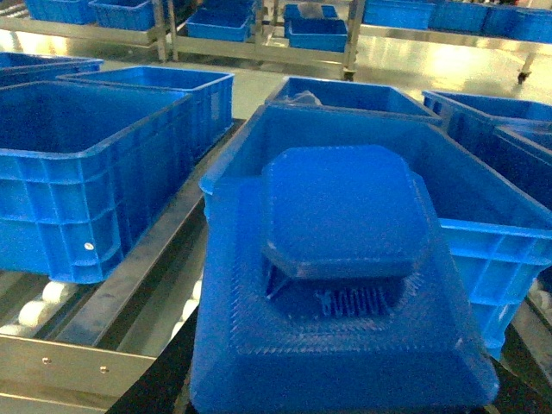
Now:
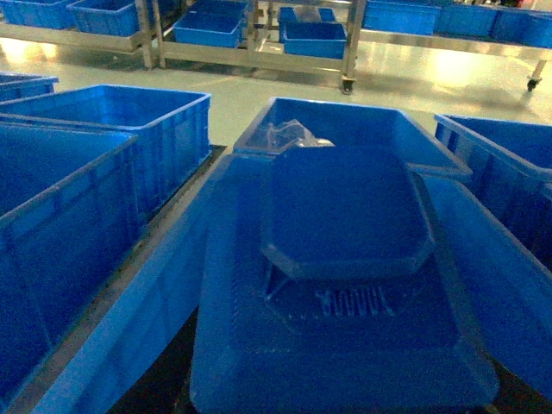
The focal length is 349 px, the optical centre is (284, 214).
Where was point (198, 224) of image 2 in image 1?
[253, 135]
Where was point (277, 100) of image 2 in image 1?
[290, 79]
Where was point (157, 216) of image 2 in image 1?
[200, 162]
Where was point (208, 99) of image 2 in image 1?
[232, 78]
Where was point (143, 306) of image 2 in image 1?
[235, 158]
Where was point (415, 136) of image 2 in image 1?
[404, 104]
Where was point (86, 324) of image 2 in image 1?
[170, 212]
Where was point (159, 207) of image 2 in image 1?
[200, 157]
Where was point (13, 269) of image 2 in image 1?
[137, 159]
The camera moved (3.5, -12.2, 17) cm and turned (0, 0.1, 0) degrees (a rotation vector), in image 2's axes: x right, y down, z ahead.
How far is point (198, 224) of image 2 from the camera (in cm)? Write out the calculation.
Same point in image 1: (253, 135)
Lens distortion: small
Corrected for the turn = (253, 135) rotated by (0, -0.1, 0) degrees = (252, 135)
Disparity in y = 135 - 224 = -89 px
Pixels from centre = 135 - 214 = -79 px
Depth = (focal length × move down - pixels from centre × move ahead) / disparity = (349 × (-12.2) - (-79) × 17) / (-89) = (-4257.8 - (-1343)) / (-89) = -2914.8 / (-89) = 32.8 cm
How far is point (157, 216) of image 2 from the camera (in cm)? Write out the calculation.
Same point in image 1: (200, 162)
Lens distortion: small
Corrected for the turn = (200, 162) rotated by (0, -0.1, 0) degrees = (199, 162)
Disparity in y = 162 - 216 = -54 px
Pixels from centre = 162 - 214 = -52 px
Depth = (focal length × move down - pixels from centre × move ahead) / disparity = (349 × (-12.2) - (-52) × 17) / (-54) = (-4257.8 - (-884)) / (-54) = -3373.8 / (-54) = 62.5 cm
